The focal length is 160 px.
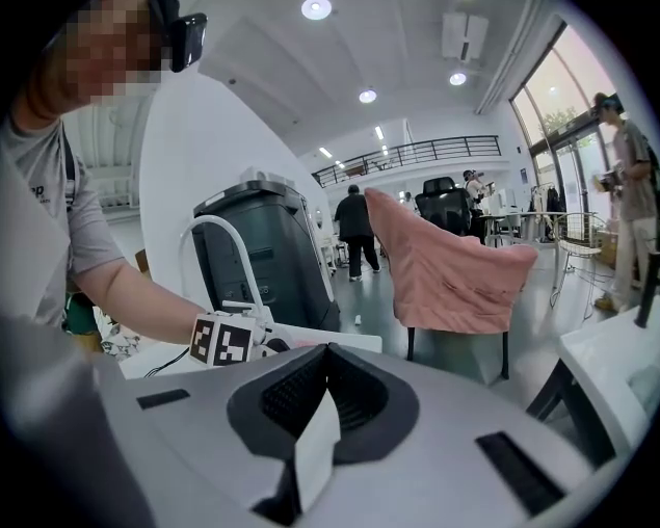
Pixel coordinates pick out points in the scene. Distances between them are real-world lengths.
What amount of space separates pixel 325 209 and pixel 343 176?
103.30 inches

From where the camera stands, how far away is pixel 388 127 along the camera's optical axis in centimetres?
474.5

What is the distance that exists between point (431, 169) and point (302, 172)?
4273 mm

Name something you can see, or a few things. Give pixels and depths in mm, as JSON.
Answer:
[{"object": "dark bin", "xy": [262, 258], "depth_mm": 662}, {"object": "pink cloth", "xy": [444, 269], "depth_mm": 497}]

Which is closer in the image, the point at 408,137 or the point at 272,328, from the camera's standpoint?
the point at 272,328

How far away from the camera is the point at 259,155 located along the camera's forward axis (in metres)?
2.243

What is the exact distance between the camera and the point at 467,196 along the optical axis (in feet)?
3.894

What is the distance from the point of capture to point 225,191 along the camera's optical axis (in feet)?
1.851

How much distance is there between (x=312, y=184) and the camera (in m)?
3.799

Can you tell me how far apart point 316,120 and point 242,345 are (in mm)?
6903

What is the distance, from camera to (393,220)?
1.798ft

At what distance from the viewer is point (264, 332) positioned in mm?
231

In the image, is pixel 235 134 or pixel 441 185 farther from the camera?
pixel 235 134

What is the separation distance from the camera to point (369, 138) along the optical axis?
17.440ft

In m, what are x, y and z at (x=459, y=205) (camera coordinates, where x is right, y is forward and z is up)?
(1.257, 1.221, 0.574)

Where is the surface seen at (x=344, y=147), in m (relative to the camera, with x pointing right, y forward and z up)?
(0.612, 5.704, 4.899)

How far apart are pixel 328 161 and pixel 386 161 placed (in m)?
2.455
